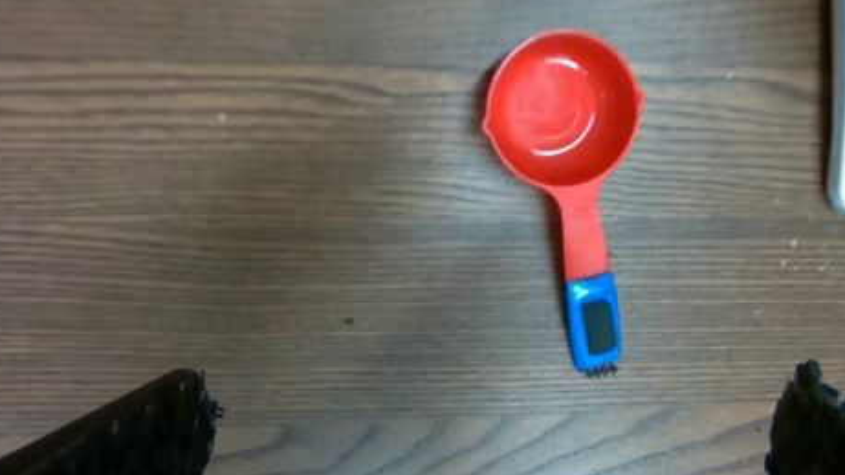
From the hand's current position, the scoop is to the right.
Along the gripper's pointing direction, the scoop lies ahead of the fingertips by 186 millimeters.
